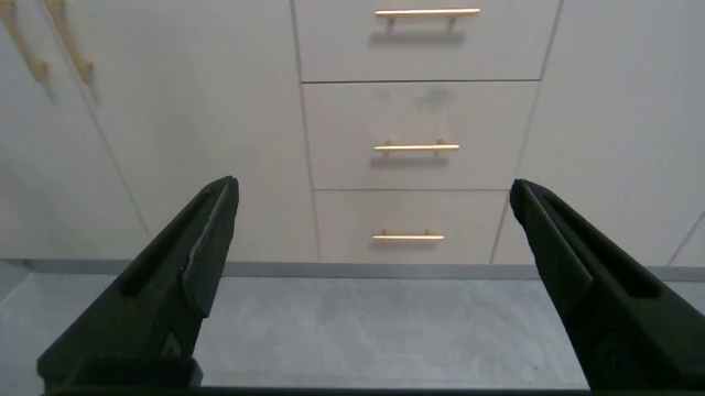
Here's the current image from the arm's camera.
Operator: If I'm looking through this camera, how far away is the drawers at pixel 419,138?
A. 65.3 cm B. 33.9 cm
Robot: A
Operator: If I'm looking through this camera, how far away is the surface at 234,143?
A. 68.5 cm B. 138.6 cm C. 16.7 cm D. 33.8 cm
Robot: A
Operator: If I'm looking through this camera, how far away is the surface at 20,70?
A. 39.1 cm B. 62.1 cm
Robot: B
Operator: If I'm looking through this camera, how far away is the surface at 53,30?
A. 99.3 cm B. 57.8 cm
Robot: B
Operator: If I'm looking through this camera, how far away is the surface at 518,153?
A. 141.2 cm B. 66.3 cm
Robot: B
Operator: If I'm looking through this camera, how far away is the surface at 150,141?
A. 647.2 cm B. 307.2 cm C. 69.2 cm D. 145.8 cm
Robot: C
